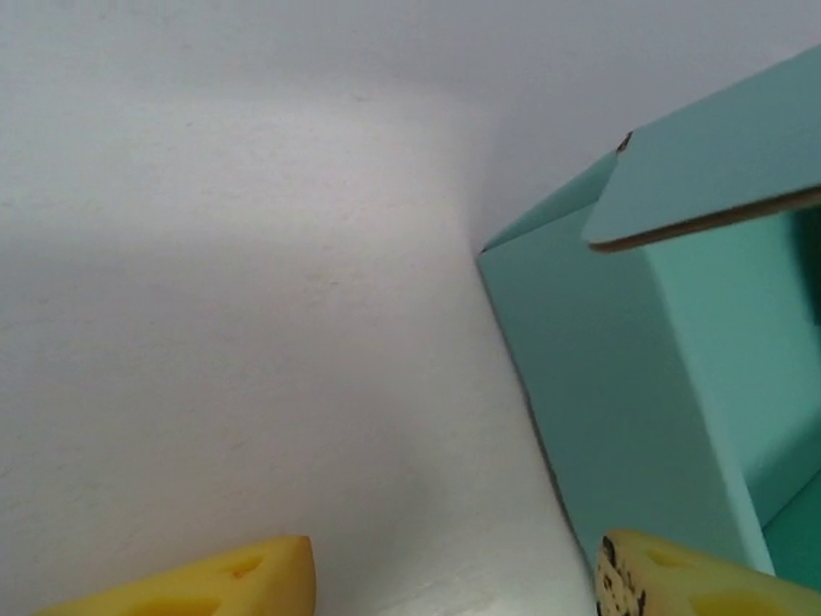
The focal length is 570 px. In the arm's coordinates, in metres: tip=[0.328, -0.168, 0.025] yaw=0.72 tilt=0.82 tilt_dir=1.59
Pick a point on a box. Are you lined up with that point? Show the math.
Box: at (628, 393)
Where the gripper would land if it went straight down: (414, 546)
Gap right in the picture ≈ 0.022 m
Gap up in the picture ≈ 0.027 m
Picture right, in the arm's axes = (cos(yaw), sin(yaw)) = (cos(0.72), sin(0.72)) = (0.752, 0.659)
Picture up, in the arm's axes = (-sin(yaw), cos(yaw)) = (-0.659, 0.752)
Move = gap right · picture right + gap up · picture up = 0.022 · (0.752, 0.659) + 0.027 · (-0.659, 0.752) = (-0.001, 0.035) m
Target = tip + move = (0.328, -0.168) + (-0.001, 0.035) = (0.327, -0.133) m
Length of the move = √((-0.001)² + 0.035²) = 0.035 m
Lined up (within 0.02 m)? 0.035 ≥ 0.02, so no
